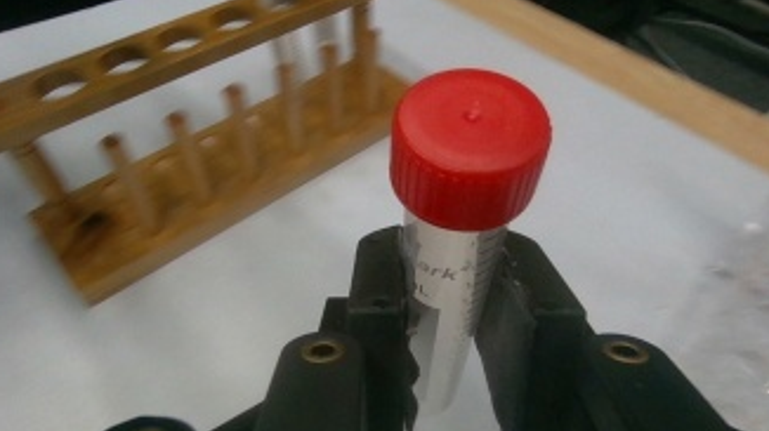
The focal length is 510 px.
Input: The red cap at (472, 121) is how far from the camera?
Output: Approximately 5.3 centimetres.
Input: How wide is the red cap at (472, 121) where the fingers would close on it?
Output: Approximately 1.6 centimetres.
